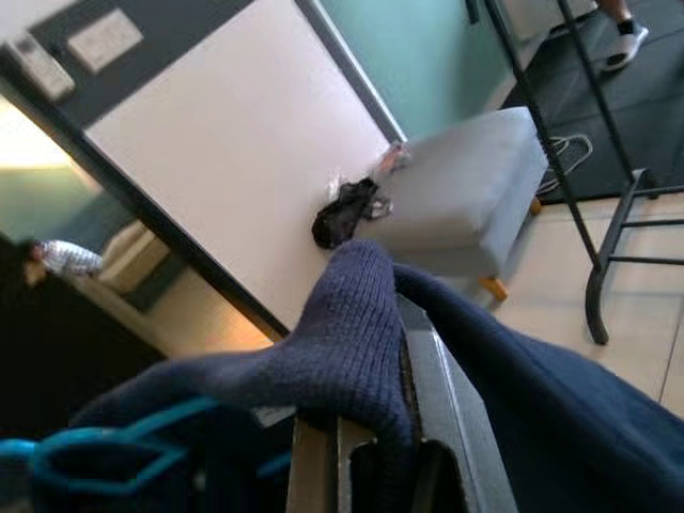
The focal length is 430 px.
By my estimate, the surface at (146, 189) is 107.0 cm from the camera.
By my estimate, the surface at (401, 494) is 6.0 cm from the camera.
By my estimate, the surface at (528, 196) is 113.7 cm from the camera.
By my estimate, the surface at (65, 134) is 96.0 cm from the camera.
By my estimate, the surface at (522, 208) is 110.3 cm from the camera.
By my estimate, the surface at (88, 67) is 97.8 cm from the camera.
